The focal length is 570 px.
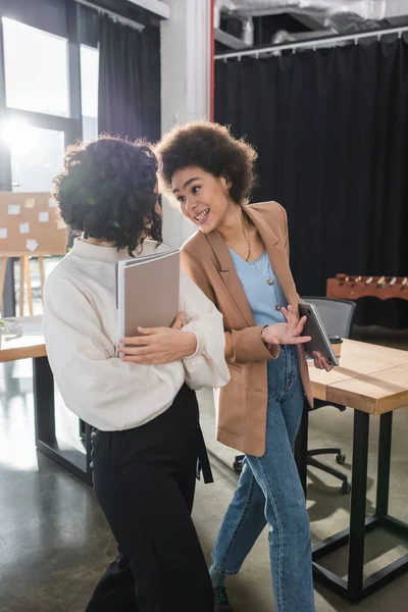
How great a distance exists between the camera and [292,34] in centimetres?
680

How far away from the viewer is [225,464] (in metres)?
2.95

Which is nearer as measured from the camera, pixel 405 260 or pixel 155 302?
pixel 155 302

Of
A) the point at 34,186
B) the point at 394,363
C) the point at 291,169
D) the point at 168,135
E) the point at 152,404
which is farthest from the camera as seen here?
the point at 291,169

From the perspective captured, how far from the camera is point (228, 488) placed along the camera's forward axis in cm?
270

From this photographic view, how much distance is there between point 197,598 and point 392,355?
1339 mm

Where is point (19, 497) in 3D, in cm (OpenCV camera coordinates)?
(-84, 87, 259)

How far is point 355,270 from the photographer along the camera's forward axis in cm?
648

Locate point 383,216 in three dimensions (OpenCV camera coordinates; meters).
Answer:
(2.00, -1.00, 6.33)

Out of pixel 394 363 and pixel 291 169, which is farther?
pixel 291 169

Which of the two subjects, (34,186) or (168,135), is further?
(34,186)

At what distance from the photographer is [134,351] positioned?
109cm

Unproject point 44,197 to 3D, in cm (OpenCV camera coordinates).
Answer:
(-136, -92, 482)

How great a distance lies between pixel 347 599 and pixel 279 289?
1.07m

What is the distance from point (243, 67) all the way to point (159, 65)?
1057 millimetres

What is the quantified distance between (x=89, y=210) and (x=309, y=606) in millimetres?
1140

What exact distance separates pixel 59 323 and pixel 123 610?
775 millimetres

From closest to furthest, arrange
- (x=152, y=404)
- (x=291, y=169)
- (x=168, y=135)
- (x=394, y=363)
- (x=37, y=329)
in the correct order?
(x=152, y=404) < (x=168, y=135) < (x=394, y=363) < (x=37, y=329) < (x=291, y=169)

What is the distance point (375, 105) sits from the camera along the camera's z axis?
245 inches

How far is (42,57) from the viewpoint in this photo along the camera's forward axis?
217 inches

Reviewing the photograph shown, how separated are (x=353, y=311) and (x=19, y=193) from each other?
321cm

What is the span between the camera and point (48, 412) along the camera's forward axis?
10.4 feet

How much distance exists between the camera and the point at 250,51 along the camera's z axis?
6.67 m
